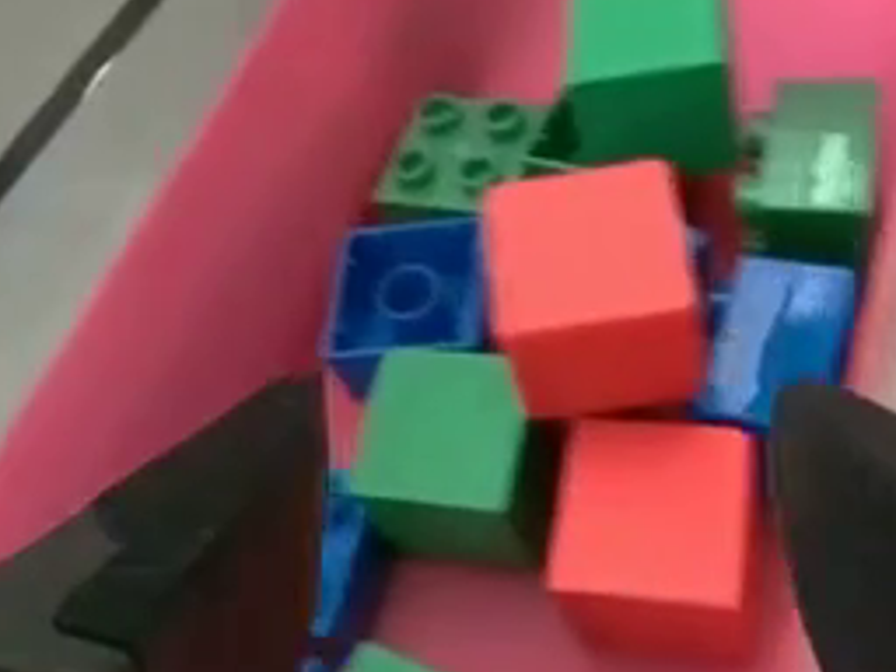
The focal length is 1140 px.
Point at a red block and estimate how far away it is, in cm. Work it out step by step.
Pixel: (589, 253)
Edges: (575, 172), (611, 410)
Apparent span = sqrt((611 - 575)^2 + (410 - 172)^2) = 241 px
True span: about 4.0 cm
Distance from the camera = focal length * true span / apparent span = 1140 * 4.0 / 241 = 18.9 cm
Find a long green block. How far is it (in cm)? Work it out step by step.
Pixel: (652, 78)
Edges: (567, 78), (727, 63)
Apparent span = sqrt((727 - 567)^2 + (78 - 63)^2) = 161 px
True span: about 2.9 cm
Distance from the camera = focal length * true span / apparent span = 1140 * 2.9 / 161 = 20.5 cm
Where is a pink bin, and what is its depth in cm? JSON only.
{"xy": [418, 15], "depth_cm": 26.1}
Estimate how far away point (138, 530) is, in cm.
7.4
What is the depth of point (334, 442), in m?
0.24
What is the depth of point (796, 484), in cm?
9.7
